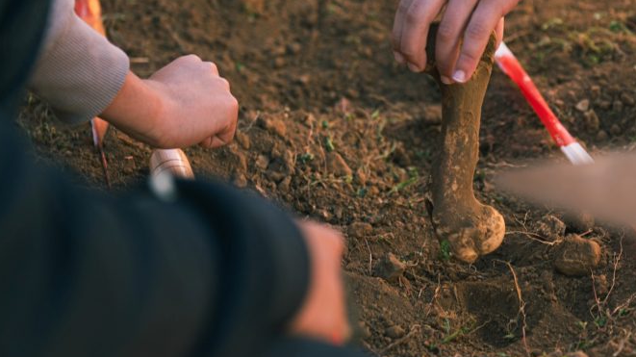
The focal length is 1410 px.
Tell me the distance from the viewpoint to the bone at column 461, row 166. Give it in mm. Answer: 1099
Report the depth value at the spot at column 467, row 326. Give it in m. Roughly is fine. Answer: 1.06
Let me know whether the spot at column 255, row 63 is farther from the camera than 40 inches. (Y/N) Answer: Y.
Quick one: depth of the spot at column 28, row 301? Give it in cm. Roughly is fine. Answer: 71
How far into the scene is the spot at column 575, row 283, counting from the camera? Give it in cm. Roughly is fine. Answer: 108
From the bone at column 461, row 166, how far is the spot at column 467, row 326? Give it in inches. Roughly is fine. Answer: 5
